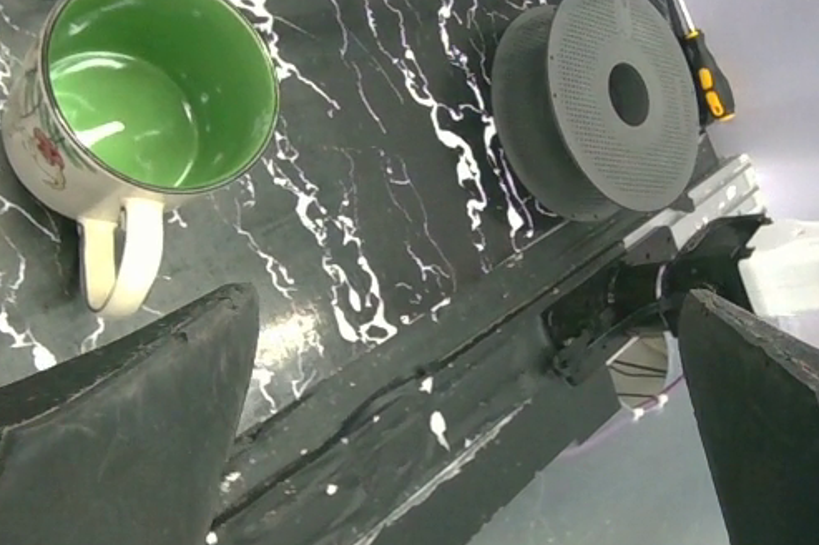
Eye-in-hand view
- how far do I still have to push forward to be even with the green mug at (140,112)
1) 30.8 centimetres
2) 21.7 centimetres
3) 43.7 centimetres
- 2)
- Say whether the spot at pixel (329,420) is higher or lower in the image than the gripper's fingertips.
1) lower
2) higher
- 1)
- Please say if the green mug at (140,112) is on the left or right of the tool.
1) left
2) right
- 1)
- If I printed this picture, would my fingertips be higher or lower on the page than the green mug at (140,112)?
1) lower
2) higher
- 1)
